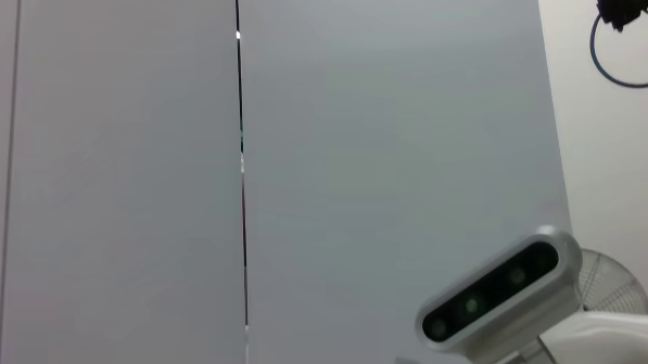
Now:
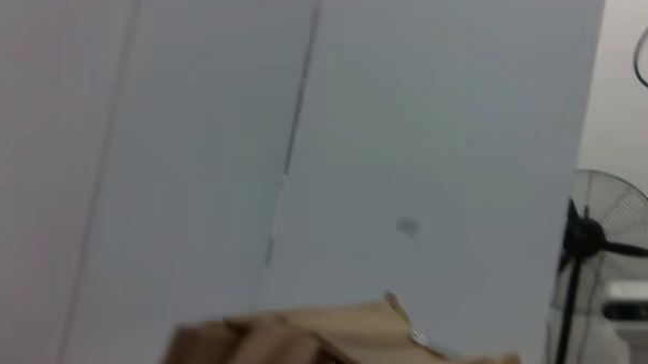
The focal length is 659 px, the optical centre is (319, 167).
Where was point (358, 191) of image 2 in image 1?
[350, 345]
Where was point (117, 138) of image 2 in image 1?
[37, 362]
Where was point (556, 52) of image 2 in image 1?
[527, 139]
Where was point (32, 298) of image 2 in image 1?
out of view
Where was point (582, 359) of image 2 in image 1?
out of view
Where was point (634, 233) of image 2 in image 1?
[633, 310]
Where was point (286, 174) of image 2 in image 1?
[260, 345]
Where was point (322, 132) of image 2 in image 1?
[293, 284]
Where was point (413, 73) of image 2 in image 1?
[378, 195]
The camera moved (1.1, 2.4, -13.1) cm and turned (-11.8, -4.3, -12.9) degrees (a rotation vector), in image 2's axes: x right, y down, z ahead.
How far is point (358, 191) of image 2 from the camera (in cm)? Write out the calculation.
Same point in image 1: (350, 345)
Lens distortion: small
Without the rotation = (350, 345) rotated by (11.8, 4.3, 12.9) degrees = (373, 214)
Shift in y = 214 - 191 = 23 px
Pixels from centre = 214 - 167 = 47 px
Depth = (focal length * move down - pixels from centre * move ahead) / shift = (659 * 2.4 - 47 * (-13.1)) / 23 = (1581.6 - (-615.7)) / 23 = 2197.3 / 23 = 95.5 cm
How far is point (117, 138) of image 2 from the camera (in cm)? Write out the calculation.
Same point in image 1: (37, 362)
Lens distortion: small
Without the rotation = (37, 362) rotated by (11.8, 4.3, 12.9) degrees = (81, 161)
Shift in x = 81 - 117 = -36 px
Pixels from centre = 81 - 319 = -238 px
Depth = (focal length * move right - pixels from centre * move ahead) / shift = (659 * 1.1 - (-238) * (-13.1)) / (-36) = (724.9 - 3117.8) / (-36) = -2392.9 / (-36) = 66.5 cm
